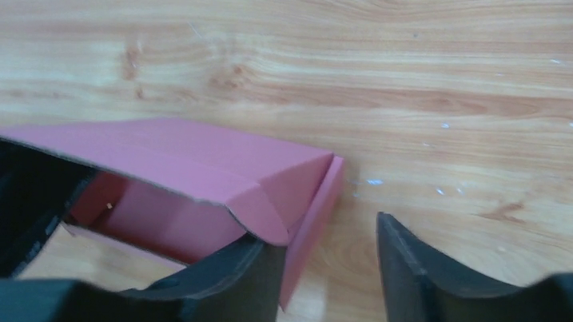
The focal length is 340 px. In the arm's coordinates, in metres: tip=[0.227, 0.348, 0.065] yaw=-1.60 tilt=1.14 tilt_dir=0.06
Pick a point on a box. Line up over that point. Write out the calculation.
Box: at (184, 160)
Spot straight below the gripper: (344, 235)
Gap right in the picture: about -0.048 m
Gap up in the picture: about 0.023 m
Picture right, in the arm's axes = (cos(yaw), sin(yaw)) = (cos(-1.60), sin(-1.60)) = (-0.029, -1.000)
Picture up, in the arm's axes = (-sin(yaw), cos(yaw)) = (1.000, -0.029)
Move = gap right * picture right + gap up * picture up = -0.048 * (-0.029, -1.000) + 0.023 * (1.000, -0.029) = (0.024, 0.047) m
Target = tip + move = (0.227, 0.348) + (0.024, 0.047) = (0.251, 0.395) m
Distance to move = sqrt(0.024^2 + 0.047^2) = 0.053 m
Already lined up (within 0.02 m)? 0.053 >= 0.02, so no
